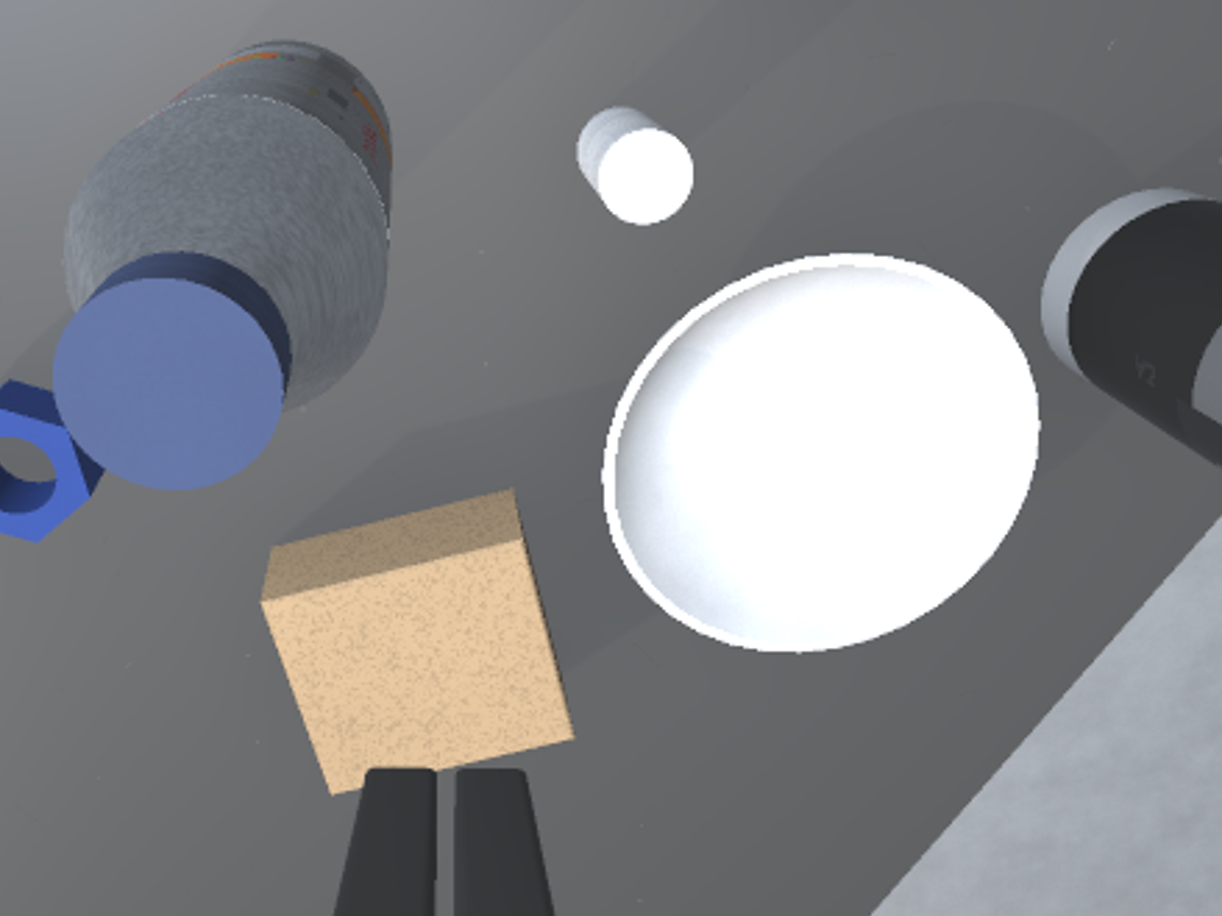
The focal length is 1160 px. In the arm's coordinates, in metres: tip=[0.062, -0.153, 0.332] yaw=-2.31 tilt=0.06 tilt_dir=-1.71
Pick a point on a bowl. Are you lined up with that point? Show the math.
Bowl: pixel (819, 452)
Going straight down, the gripper lands at: (414, 203)
Error right in the image: about 0.124 m
Error up in the image: about -0.077 m
Image right, in the arm's axes = (cos(yaw), sin(yaw)) = (cos(-2.31), sin(-2.31)) = (-0.674, -0.739)
Image up, in the arm's axes = (-sin(yaw), cos(yaw)) = (0.739, -0.674)
Move = error right * image right + error up * image up = 0.124 * (-0.674, -0.739) + (-0.077) * (0.739, -0.674) = (-0.140, -0.040) m
Target = tip + move = (0.062, -0.153) + (-0.140, -0.040) = (-0.078, -0.193) m
Distance to move = sqrt((-0.140)^2 + (-0.040)^2) = 0.146 m
Lined up (within 0.02 m)? 0.146 >= 0.02, so no
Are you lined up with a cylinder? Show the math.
Cylinder: pixel (636, 165)
Going straight down, the gripper lands at: (414, 203)
Error right in the image: about 0.054 m
Error up in the image: about 0.018 m
Image right, in the arm's axes = (cos(yaw), sin(yaw)) = (cos(-2.31), sin(-2.31)) = (-0.674, -0.739)
Image up, in the arm's axes = (-sin(yaw), cos(yaw)) = (0.739, -0.674)
Move = error right * image right + error up * image up = 0.054 * (-0.674, -0.739) + 0.018 * (0.739, -0.674) = (-0.023, -0.052) m
Target = tip + move = (0.062, -0.153) + (-0.023, -0.052) = (0.039, -0.205) m
Distance to move = sqrt((-0.023)^2 + (-0.052)^2) = 0.057 m
Lined up (within 0.02 m)? 0.057 >= 0.02, so no
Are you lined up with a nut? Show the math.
Nut: pixel (4, 491)
Going straight down, the gripper lands at: (414, 203)
Error right in the image: about -0.121 m
Error up in the image: about -0.084 m
Image right, in the arm's axes = (cos(yaw), sin(yaw)) = (cos(-2.31), sin(-2.31)) = (-0.674, -0.739)
Image up, in the arm's axes = (-sin(yaw), cos(yaw)) = (0.739, -0.674)
Move = error right * image right + error up * image up = -0.121 * (-0.674, -0.739) + (-0.084) * (0.739, -0.674) = (0.019, 0.146) m
Target = tip + move = (0.062, -0.153) + (0.019, 0.146) = (0.081, -0.007) m
Distance to move = sqrt(0.019^2 + 0.146^2) = 0.147 m
Lined up (within 0.02 m)? 0.147 >= 0.02, so no
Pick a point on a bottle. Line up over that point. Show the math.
Bottle: pixel (199, 324)
Going straight down, the gripper lands at: (414, 203)
Error right in the image: about -0.029 m
Error up in the image: about 0.025 m, ignoring height (the point only appears below the landing spot because of the viewpoint)
Image right, in the arm's axes = (cos(yaw), sin(yaw)) = (cos(-2.31), sin(-2.31)) = (-0.674, -0.739)
Image up, in the arm's axes = (-sin(yaw), cos(yaw)) = (0.739, -0.674)
Move = error right * image right + error up * image up = -0.029 * (-0.674, -0.739) + 0.025 * (0.739, -0.674) = (0.038, 0.005) m
Target = tip + move = (0.062, -0.153) + (0.038, 0.005) = (0.100, -0.148) m
Distance to move = sqrt(0.038^2 + 0.005^2) = 0.038 m
Lined up already (within 0.02 m)? 0.038 >= 0.02, so no
